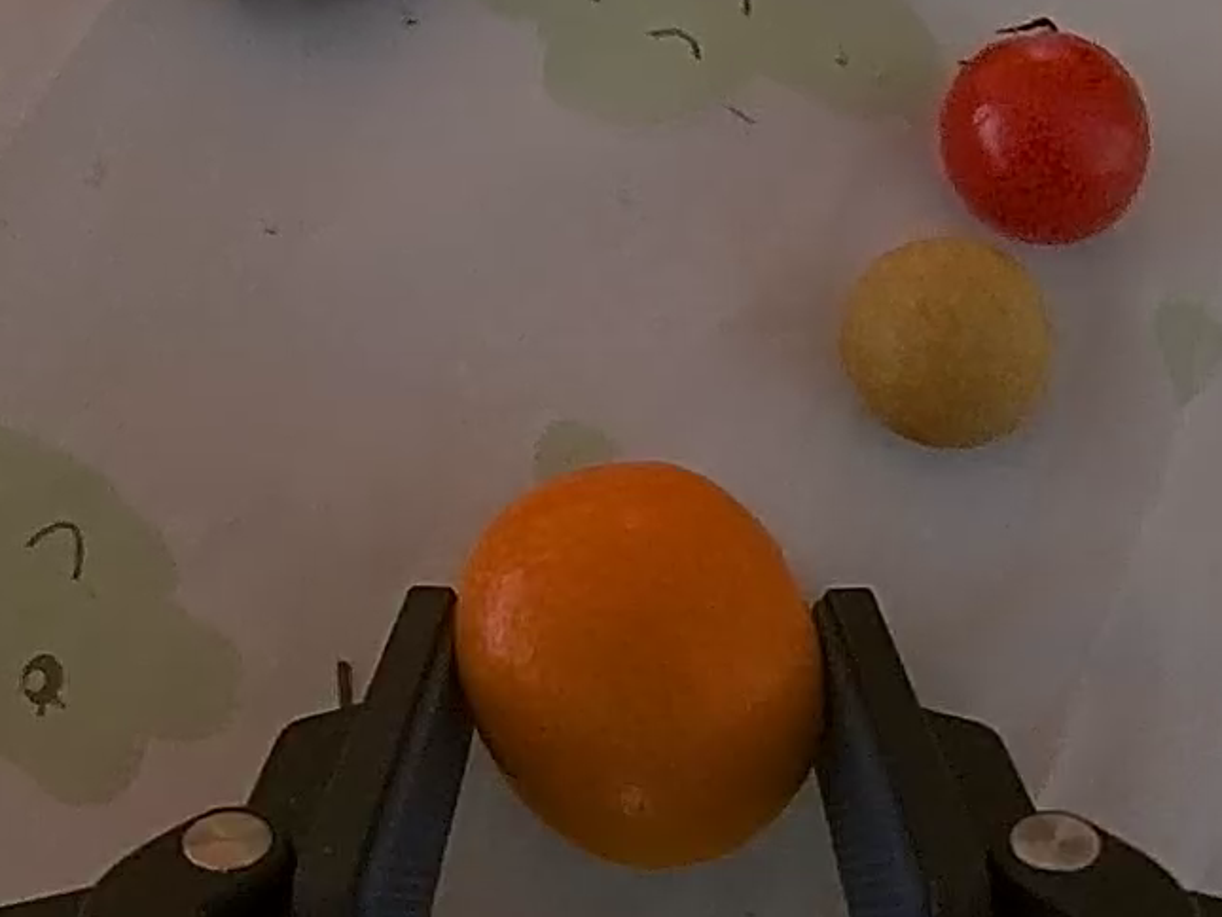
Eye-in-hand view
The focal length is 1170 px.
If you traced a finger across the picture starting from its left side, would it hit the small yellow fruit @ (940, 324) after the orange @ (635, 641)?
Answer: yes
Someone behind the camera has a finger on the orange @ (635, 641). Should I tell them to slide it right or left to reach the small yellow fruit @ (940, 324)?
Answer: right
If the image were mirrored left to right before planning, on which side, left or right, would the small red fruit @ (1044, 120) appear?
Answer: left
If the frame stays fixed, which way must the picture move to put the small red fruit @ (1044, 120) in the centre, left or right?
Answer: left
